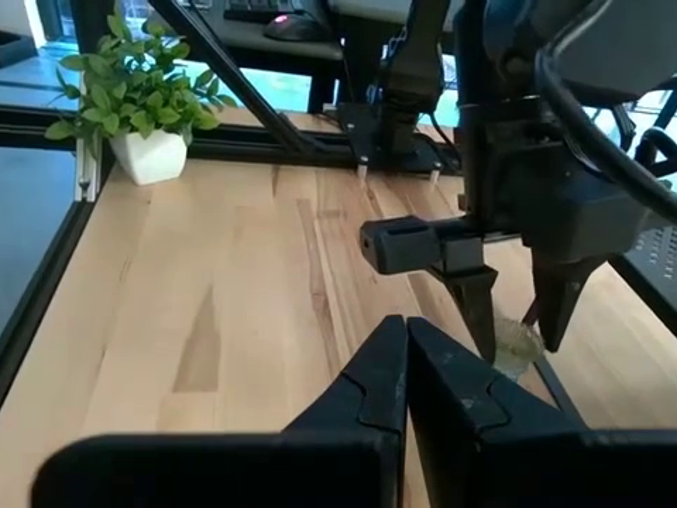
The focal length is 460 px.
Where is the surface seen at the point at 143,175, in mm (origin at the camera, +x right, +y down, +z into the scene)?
(-214, -86, 519)

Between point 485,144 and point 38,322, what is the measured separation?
0.349 metres

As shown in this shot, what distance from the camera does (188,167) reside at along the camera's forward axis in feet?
1.891

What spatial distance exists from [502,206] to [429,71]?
1.238 feet

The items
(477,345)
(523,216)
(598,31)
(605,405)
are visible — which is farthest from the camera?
(605,405)

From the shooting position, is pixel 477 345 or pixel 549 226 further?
pixel 477 345

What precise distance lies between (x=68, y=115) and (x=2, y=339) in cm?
24.5

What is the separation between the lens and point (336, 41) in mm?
896

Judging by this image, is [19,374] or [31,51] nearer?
[19,374]

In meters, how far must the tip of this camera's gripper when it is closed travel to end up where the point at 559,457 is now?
0.070

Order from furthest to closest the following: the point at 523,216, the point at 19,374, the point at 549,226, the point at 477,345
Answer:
the point at 19,374 → the point at 477,345 → the point at 523,216 → the point at 549,226

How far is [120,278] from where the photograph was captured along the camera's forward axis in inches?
16.14

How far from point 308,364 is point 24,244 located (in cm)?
28.3

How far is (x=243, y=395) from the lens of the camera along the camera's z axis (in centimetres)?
33.4

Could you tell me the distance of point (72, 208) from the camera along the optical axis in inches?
18.75

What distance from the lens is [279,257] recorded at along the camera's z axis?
0.465m

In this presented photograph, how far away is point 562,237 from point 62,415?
318mm

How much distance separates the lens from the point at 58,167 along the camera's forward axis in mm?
536

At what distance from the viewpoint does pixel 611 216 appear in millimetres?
186

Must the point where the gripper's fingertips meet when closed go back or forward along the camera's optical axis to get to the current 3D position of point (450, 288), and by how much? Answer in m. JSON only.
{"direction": "forward", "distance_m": 0.143}

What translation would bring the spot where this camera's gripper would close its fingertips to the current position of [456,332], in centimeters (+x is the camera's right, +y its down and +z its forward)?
(9.1, 5.3, 30.7)

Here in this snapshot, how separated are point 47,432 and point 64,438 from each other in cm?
1.2

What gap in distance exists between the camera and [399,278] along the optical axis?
0.465 meters

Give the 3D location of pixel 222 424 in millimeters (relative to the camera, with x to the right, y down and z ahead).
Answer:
(-78, 115, 315)

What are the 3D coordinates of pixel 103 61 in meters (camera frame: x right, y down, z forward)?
(-0.214, -0.177, 0.433)

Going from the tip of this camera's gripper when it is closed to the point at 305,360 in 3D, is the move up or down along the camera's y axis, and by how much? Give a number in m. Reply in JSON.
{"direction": "down", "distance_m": 0.066}
